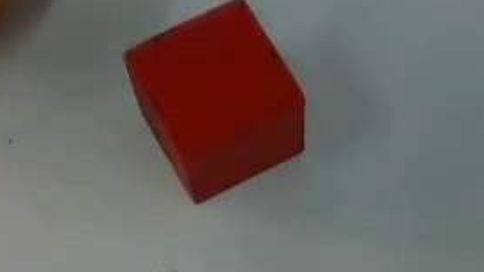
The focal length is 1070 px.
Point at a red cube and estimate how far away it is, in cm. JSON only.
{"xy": [219, 98], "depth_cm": 37.9}
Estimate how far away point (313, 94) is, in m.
0.437
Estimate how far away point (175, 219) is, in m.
0.413
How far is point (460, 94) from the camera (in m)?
0.439
